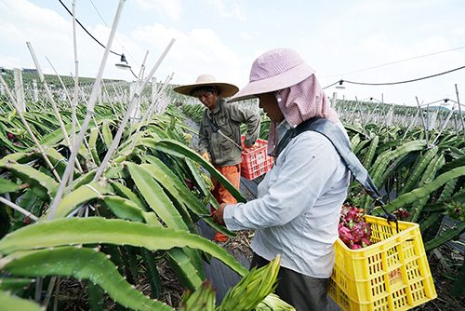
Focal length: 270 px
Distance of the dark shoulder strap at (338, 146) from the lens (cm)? 103.5
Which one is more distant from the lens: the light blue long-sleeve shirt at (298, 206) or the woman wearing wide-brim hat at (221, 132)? woman wearing wide-brim hat
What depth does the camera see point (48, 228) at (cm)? 66.4
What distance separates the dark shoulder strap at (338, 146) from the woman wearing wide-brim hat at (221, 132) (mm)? 1653
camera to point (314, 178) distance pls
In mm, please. 1005
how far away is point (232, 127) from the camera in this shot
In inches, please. 103.5
